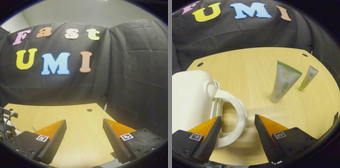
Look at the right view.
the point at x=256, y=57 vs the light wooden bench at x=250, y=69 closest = the light wooden bench at x=250, y=69
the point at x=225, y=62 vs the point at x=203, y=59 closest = the point at x=225, y=62
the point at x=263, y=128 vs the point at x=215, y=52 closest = the point at x=263, y=128
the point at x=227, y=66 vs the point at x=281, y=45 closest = the point at x=227, y=66
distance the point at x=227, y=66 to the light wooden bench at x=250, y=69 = 15 cm
